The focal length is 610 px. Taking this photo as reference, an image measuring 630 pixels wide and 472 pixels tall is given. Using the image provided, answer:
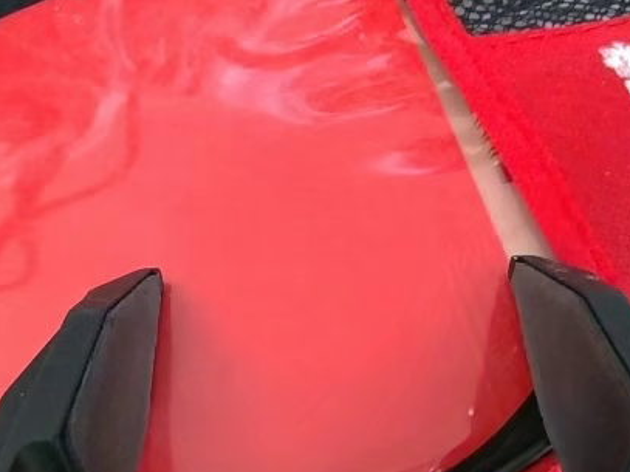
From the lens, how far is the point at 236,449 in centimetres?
11.4

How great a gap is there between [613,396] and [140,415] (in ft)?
0.246

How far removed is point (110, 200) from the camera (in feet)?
0.457

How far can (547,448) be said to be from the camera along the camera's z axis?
0.110 meters

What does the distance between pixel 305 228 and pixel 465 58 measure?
61 millimetres

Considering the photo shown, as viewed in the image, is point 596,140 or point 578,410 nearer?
point 578,410

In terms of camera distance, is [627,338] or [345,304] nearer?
[627,338]

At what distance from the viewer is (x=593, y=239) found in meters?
0.130

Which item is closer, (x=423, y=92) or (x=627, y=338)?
(x=627, y=338)

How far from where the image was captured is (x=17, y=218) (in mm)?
137

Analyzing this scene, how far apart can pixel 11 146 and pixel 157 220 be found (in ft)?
0.144

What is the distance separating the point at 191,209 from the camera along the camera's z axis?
0.138 meters

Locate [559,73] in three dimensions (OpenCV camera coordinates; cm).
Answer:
(5.9, -3.9, 15.1)

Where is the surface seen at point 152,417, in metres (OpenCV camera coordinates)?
(-0.032, 0.036, 0.117)

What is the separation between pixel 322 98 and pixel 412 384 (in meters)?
0.075

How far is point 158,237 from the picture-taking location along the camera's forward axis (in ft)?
0.441

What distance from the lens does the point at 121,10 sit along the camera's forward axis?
6.65 inches

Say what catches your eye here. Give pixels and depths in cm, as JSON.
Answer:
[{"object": "paddle", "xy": [232, 200], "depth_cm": 14.0}]
